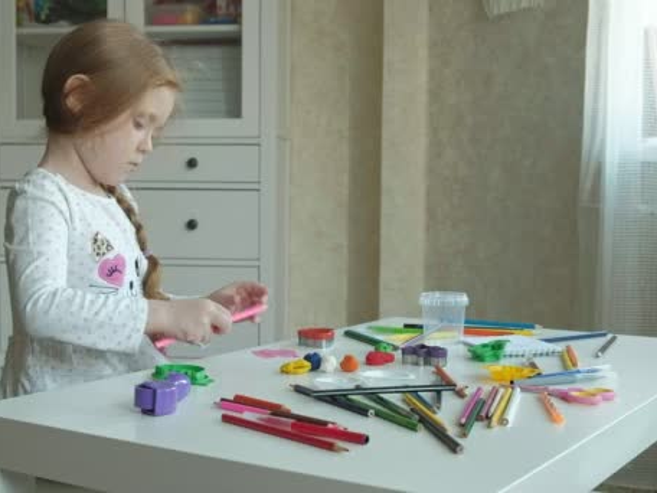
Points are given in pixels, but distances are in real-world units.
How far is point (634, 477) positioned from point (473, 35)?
129 centimetres

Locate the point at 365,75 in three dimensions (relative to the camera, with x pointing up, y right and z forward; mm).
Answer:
(523, 112, 2897)

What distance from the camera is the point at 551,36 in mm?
2616

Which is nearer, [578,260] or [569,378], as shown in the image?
[569,378]

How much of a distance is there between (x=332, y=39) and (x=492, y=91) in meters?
0.54

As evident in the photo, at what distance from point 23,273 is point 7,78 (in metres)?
1.80

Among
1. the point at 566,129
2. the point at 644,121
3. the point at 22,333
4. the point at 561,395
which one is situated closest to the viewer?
the point at 561,395

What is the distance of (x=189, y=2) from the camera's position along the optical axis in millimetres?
2717

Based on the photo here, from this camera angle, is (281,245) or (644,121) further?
(281,245)

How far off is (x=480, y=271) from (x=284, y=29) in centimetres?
91

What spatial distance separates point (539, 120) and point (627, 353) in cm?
166

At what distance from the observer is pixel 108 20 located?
4.02 feet

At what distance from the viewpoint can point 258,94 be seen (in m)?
2.61

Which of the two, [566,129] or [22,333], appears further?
[566,129]

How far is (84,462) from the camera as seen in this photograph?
0.67m

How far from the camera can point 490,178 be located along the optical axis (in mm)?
2741

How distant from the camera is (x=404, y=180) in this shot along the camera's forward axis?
2.79 metres

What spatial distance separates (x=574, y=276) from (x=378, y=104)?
0.79 metres

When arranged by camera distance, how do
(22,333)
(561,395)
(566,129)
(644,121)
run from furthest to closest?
(566,129)
(644,121)
(22,333)
(561,395)

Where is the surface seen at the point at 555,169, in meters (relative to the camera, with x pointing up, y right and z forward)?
(0.21, 0.63, 2.64)

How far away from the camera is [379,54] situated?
2880 mm

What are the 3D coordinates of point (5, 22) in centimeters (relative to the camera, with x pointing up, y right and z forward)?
(65, -94, 270)

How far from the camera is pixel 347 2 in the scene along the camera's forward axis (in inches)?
114
